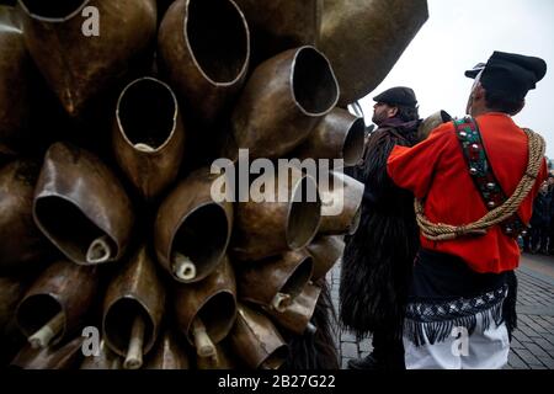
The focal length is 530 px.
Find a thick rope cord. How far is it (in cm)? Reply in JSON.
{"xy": [495, 213], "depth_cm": 186.5}
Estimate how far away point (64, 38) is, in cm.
88.7
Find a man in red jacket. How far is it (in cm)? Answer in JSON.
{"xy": [472, 219], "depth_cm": 190.5}
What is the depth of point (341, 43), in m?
1.12
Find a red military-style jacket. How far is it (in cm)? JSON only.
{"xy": [461, 191], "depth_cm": 191.8}
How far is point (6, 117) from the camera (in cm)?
94.4
